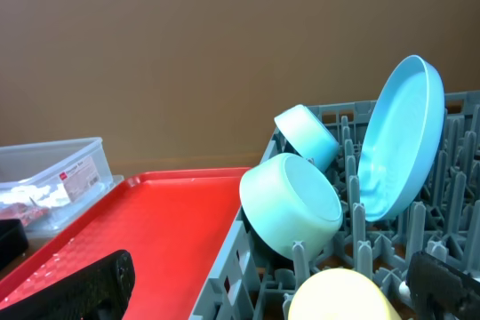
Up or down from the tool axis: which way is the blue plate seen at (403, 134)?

Down

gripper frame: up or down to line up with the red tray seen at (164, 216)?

Down

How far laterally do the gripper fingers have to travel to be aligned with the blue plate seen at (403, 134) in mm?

Right by 156 millimetres

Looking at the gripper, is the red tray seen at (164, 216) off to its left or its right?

Left

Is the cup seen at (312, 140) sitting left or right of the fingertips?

Right

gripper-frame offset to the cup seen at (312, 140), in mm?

Right by 57 millimetres, down by 76 millimetres, forward by 315 millimetres

